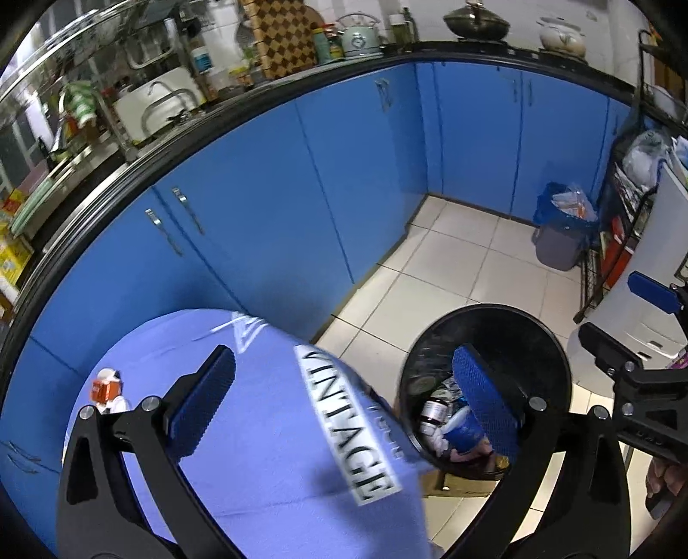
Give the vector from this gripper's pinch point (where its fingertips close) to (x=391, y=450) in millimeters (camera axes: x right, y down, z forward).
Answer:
(38, 102, 43)

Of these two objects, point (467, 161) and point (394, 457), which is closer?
point (394, 457)

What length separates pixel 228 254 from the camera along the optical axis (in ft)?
1.741

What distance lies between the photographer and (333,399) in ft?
0.698

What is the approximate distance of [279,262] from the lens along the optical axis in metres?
0.666

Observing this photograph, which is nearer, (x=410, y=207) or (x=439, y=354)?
(x=439, y=354)

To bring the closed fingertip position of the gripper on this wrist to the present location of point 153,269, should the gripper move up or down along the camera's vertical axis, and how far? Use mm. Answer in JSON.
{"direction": "up", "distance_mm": 47}

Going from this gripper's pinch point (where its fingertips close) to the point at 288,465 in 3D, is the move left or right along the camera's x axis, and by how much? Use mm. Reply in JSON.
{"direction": "left", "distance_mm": 46}

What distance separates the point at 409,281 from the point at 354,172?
0.479 metres

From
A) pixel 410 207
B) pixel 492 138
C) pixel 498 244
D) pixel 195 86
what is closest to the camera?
pixel 195 86

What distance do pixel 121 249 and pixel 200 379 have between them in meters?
0.422

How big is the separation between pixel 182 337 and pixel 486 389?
0.346 meters

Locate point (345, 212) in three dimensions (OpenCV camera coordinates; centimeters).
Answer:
(0.6, -19.9, 80.5)

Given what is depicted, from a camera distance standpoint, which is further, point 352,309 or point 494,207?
point 494,207

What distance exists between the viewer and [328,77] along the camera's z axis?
0.545m

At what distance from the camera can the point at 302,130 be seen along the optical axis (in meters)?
0.561

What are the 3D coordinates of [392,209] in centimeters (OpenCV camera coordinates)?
(19.4, -26.8, 102.1)

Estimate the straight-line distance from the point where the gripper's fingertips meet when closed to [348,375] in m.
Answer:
0.118

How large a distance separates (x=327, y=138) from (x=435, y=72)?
65.8 centimetres

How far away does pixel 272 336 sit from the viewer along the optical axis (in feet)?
0.892

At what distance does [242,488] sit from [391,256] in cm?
104.6

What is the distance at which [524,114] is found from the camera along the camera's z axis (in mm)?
699

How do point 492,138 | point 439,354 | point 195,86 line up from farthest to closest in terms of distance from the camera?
1. point 492,138
2. point 195,86
3. point 439,354

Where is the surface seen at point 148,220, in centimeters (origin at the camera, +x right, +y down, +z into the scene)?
(-33.8, -9.8, 36.1)

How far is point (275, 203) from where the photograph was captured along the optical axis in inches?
23.11

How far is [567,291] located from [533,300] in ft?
0.632

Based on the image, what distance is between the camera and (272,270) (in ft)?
2.144
